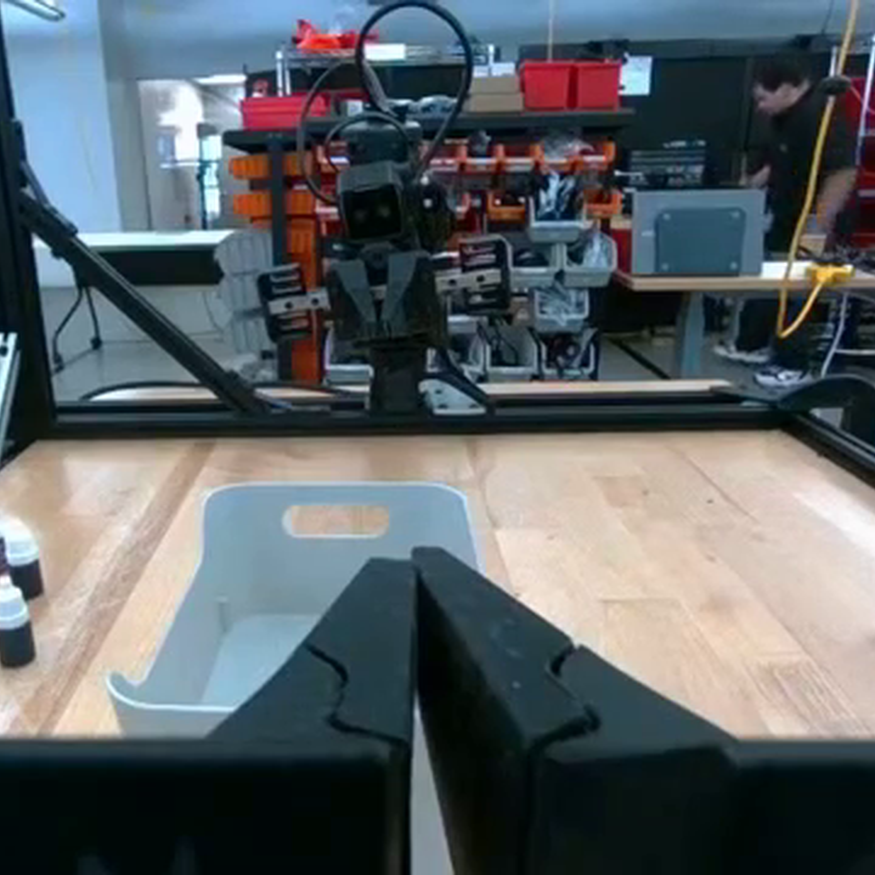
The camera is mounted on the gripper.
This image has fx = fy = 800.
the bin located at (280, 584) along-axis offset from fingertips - 0.293 m
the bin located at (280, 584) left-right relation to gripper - left
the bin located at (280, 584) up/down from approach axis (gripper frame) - down by 0.177 m
